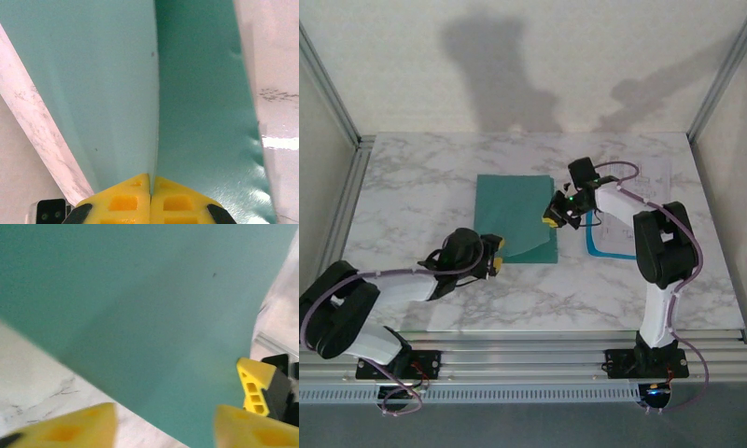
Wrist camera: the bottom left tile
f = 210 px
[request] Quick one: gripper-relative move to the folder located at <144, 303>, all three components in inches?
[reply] 0.6in to the left, 1.4in up and 2.1in forward in the gripper frame.
